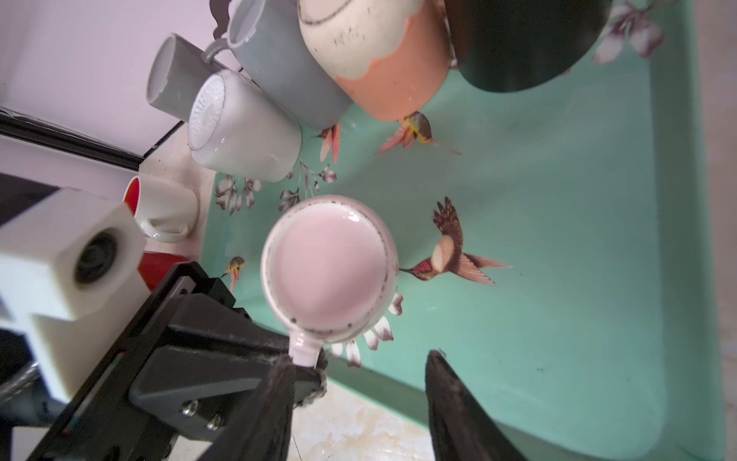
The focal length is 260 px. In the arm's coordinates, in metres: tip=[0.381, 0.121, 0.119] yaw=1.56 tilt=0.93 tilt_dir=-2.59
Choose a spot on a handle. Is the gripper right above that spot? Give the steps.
Handle: pixel (167, 237)
Spot straight below the gripper: (449, 338)
Offset right in the image ≈ -0.388 m
Offset up in the image ≈ 0.105 m
Image right, in the arm's axes = (cos(yaw), sin(yaw)) = (cos(1.56), sin(1.56)) = (0.011, 1.000)
Image up, in the arm's axes = (-sin(yaw), cos(yaw)) = (-1.000, 0.011)
Move = offset right · image right + offset up · image up = -0.388 · (0.011, 1.000) + 0.105 · (-1.000, 0.011) = (-0.109, -0.387) m
New position = tip + move = (0.381, 0.121) + (-0.109, -0.387) = (0.272, -0.266) m
Length of the move = √((-0.109)² + (-0.387)²) = 0.402 m
Lined up (within 0.02 m)? 0.402 ≥ 0.02, so no
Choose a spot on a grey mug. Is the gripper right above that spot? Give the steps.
Grey mug: pixel (180, 72)
Spot straight below the gripper: (449, 338)
Offset right in the image ≈ -0.218 m
Offset up in the image ≈ 0.234 m
Image right, in the arm's axes = (cos(yaw), sin(yaw)) = (cos(1.56), sin(1.56)) = (0.011, 1.000)
Image up, in the arm's axes = (-sin(yaw), cos(yaw)) = (-1.000, 0.011)
Move = offset right · image right + offset up · image up = -0.218 · (0.011, 1.000) + 0.234 · (-1.000, 0.011) = (-0.236, -0.215) m
New position = tip + move = (0.381, 0.121) + (-0.236, -0.215) = (0.145, -0.094) m
Length of the move = √((-0.236)² + (-0.215)²) = 0.319 m
Lined up (within 0.02 m)? 0.319 ≥ 0.02, so no
